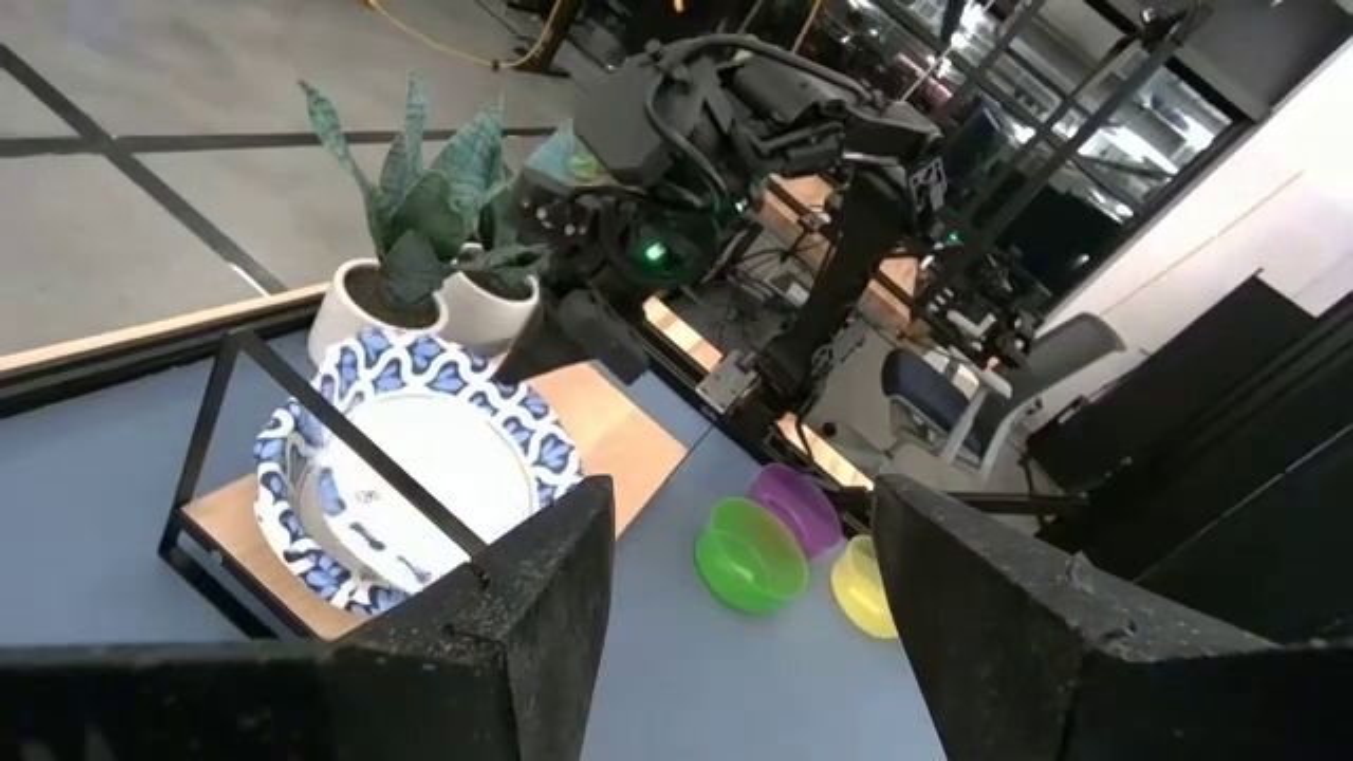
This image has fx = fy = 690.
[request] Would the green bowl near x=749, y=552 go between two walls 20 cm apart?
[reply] yep
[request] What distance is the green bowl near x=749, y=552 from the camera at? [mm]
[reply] 680 mm
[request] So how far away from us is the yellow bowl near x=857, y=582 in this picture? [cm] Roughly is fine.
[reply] 77 cm
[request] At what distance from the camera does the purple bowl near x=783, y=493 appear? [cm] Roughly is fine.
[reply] 81 cm
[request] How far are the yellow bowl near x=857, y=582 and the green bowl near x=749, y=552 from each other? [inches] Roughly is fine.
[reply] 7 in
